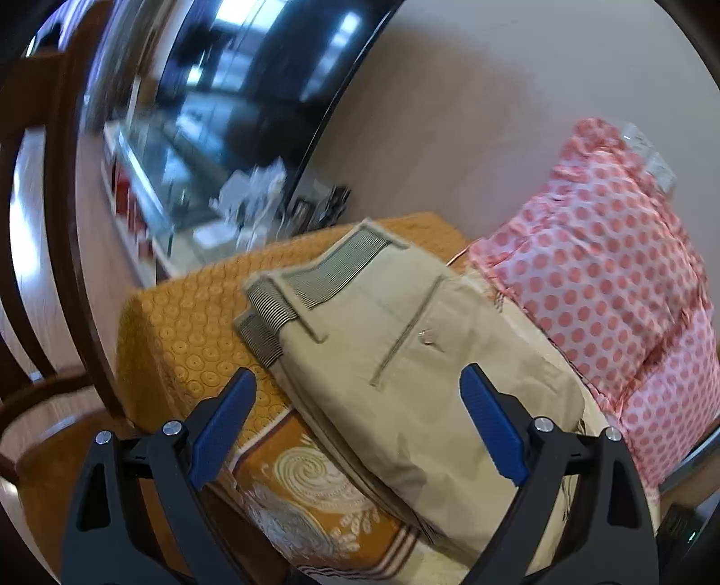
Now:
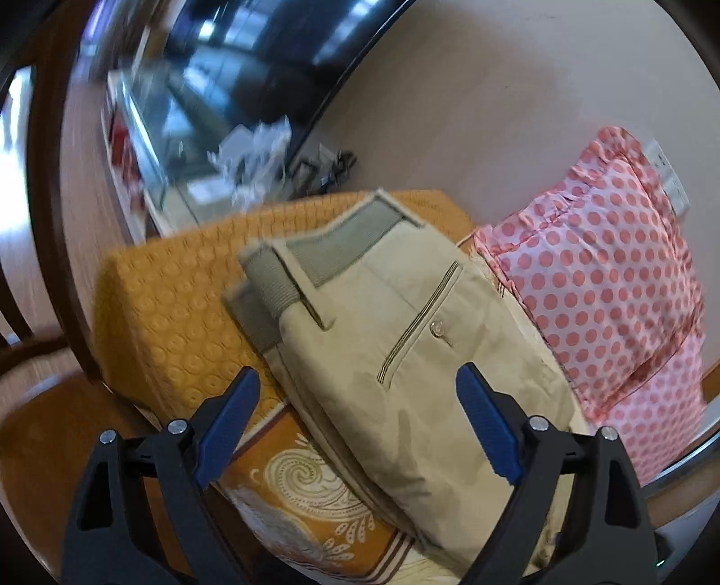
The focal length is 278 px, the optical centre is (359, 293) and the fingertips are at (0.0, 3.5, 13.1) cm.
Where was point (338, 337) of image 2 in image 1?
[333, 348]
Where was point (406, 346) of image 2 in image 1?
[397, 354]
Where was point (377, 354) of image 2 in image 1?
[369, 362]
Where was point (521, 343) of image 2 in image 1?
[517, 344]
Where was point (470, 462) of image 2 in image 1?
[470, 457]
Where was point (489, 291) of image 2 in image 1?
[475, 298]
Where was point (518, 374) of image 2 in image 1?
[514, 373]
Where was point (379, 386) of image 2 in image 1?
[373, 389]
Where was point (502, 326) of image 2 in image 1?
[493, 330]
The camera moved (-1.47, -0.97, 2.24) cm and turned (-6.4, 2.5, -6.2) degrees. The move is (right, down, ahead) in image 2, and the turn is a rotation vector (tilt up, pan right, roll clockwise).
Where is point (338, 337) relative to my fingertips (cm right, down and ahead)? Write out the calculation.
In image 1: (333, 348)
Lens distortion: small
Without the rotation = (333, 348) rotated by (6.4, -2.5, 6.2) degrees = (317, 313)
Parallax in y = 313 − 337 = -24 px
Pixels from centre = 313 − 293 = 20 px
Depth = (focal length × move down − pixels from centre × move ahead) ÷ parallax = (278 × (-0.97) − 20 × 2.24) ÷ (-24) = (-269.66 − 44.8) ÷ (-24) = -314.46 ÷ (-24) = 13.1 cm
Right of the camera = (x − centre x) × depth ÷ focal length = (338 − 359) × 13.1 ÷ 278 = -1.0 cm
Down from the camera = (y − centre y) × depth ÷ focal length = (337 − 293) × 13.1 ÷ 278 = 2.1 cm
From the fingertips = (right, down, depth) − fingertips = (-1.0, 2.1, 13.1) − (0.0, 3.5, 13.1) = (-1.0, -1.4, 0.0) cm
Between the fingers? maybe
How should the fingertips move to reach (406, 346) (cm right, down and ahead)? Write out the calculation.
In image 1: (397, 354)
Lens distortion: small
Without the rotation = (397, 354) rotated by (6.4, -2.5, 6.2) degrees = (379, 325)
Parallax in x = 379 − 406 = -27 px
Pixels from centre = 379 − 359 = 20 px
Depth = (focal length × move right − pixels from centre × move ahead) ÷ parallax = (278 × (-1.47) − 20 × 2.24) ÷ (-27) = (-408.66 − 44.8) ÷ (-27) = -453.46 ÷ (-27) = 16.8 cm
Right of the camera = (x − centre x) × depth ÷ focal length = (406 − 359) × 16.8 ÷ 278 = 2.8 cm
Down from the camera = (y − centre y) × depth ÷ focal length = (346 − 293) × 16.8 ÷ 278 = 3.2 cm
From the fingertips = (right, down, depth) − fingertips = (2.8, 3.2, 16.8) − (0.0, 3.5, 13.1) = (2.8, -0.3, 3.7) cm
Between the fingers? no
